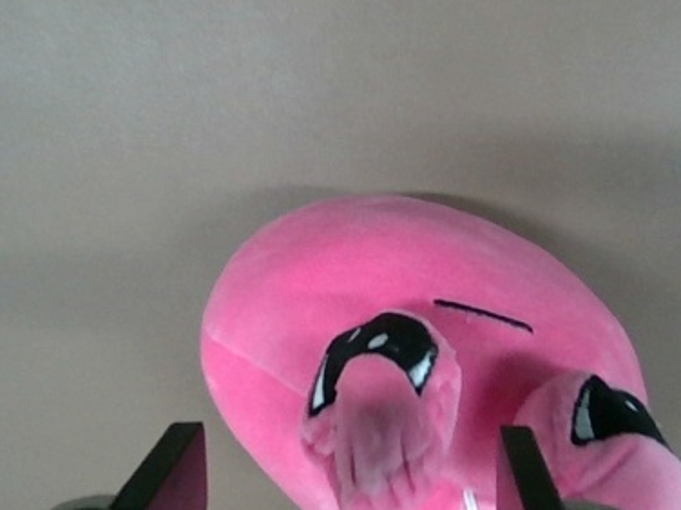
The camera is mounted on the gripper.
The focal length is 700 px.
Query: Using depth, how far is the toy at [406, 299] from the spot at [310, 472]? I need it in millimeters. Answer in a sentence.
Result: The estimated distance from the spot at [310, 472] to the toy at [406, 299] is 67 mm.
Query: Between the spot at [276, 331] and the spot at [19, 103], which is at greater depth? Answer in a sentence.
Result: Comparing the spot at [19, 103] and the spot at [276, 331], the more distant object is the spot at [19, 103].
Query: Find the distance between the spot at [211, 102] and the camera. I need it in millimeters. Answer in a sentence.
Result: Measured from the camera, the spot at [211, 102] is 343 mm away.
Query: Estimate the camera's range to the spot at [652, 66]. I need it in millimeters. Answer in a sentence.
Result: Seen from the camera, the spot at [652, 66] lies at a depth of 322 mm.
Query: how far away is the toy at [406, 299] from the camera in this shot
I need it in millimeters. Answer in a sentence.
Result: In camera coordinates, the toy at [406, 299] has a depth of 238 mm.
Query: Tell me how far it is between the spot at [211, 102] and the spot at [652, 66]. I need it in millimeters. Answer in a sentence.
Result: distance from the spot at [211, 102] to the spot at [652, 66] is roughly 214 mm
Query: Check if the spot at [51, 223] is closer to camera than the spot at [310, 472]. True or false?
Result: False
